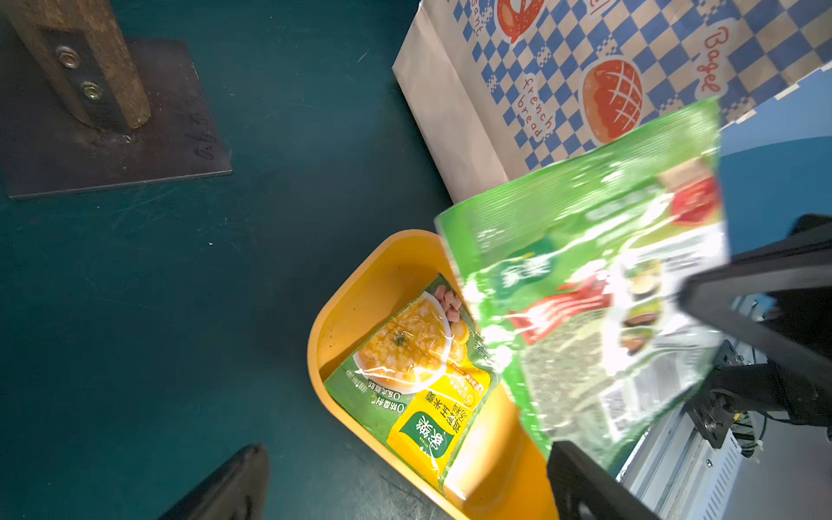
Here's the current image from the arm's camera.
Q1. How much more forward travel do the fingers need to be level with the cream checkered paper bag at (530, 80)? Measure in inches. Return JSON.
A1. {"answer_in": 9.4}

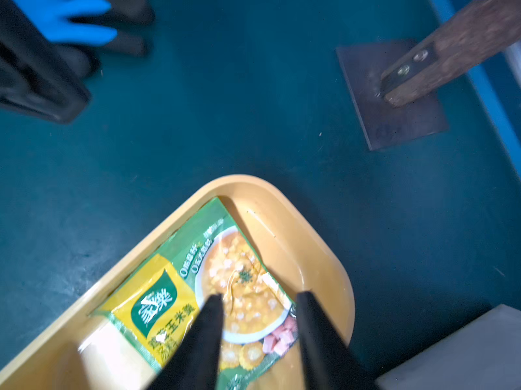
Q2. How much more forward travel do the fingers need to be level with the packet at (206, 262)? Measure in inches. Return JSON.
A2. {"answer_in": 3.5}

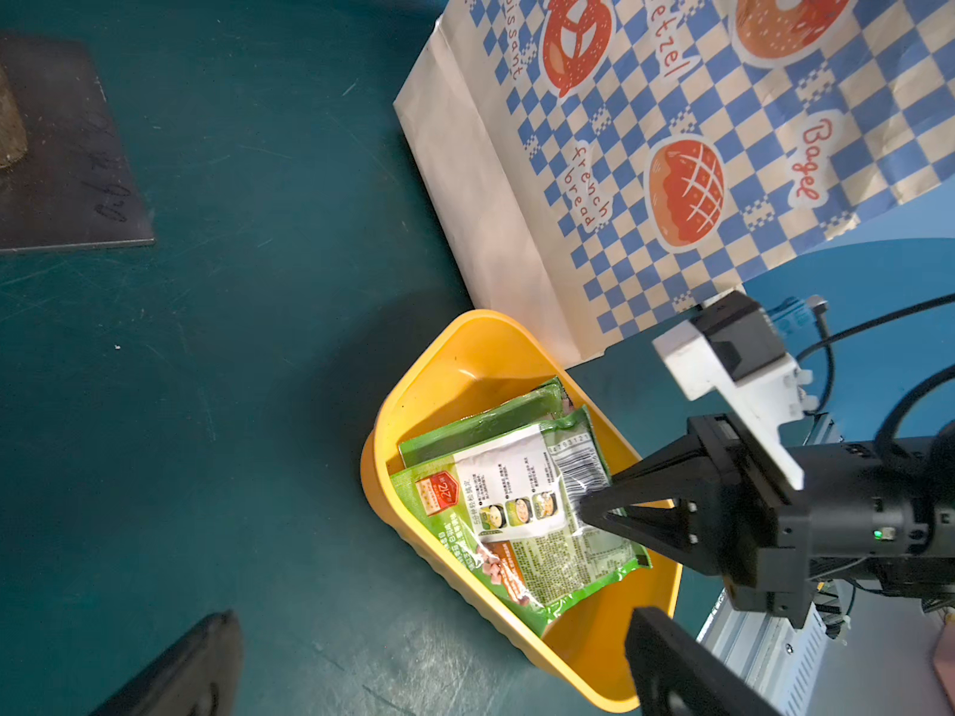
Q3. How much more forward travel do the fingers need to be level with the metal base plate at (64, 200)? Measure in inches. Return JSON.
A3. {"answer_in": 7.3}

